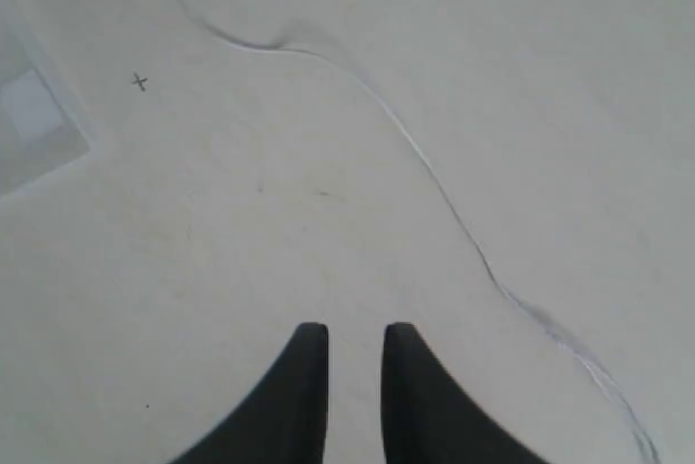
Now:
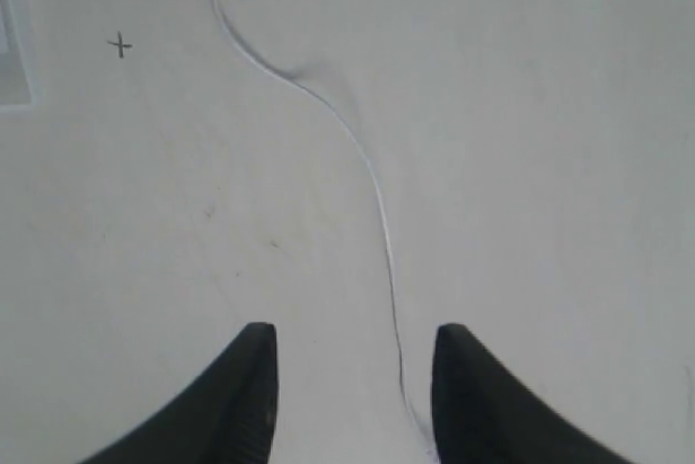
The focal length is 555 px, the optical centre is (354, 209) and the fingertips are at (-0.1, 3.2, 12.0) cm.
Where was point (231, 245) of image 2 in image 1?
[288, 207]
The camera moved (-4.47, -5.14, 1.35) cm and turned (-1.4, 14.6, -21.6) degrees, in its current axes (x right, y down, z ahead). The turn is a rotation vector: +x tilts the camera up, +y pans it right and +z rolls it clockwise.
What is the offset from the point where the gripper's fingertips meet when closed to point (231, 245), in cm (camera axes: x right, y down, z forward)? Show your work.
In image 1: (288, 207)
Lens distortion: small
Corrected for the turn = (288, 207) rotated by (1.4, -14.6, 21.6) degrees = (149, 140)
Shift in y = 140 - 245 = -105 px
Pixels from centre = 140 - 209 = -69 px
Depth = (focal length × move down - pixels from centre × move ahead) / shift = (555 × (-5.14) - (-69) × 1.35) / (-105) = (-2852.7 - (-93.15)) / (-105) = -2759.55 / (-105) = 26.3 cm
Right of the camera = (x - centre x) × depth / focal length = (231 - 354) × 26.3 / 555 = -5.8 cm
Down from the camera = (y - centre y) × depth / focal length = (245 - 209) × 26.3 / 555 = 1.7 cm
From the fingertips = (right, down, depth) - fingertips = (-5.8, 1.7, 26.3) - (-0.1, 3.2, 12.0) = (-5.7, -1.5, 14.3) cm
Would the fingertips close on that exact spot? no
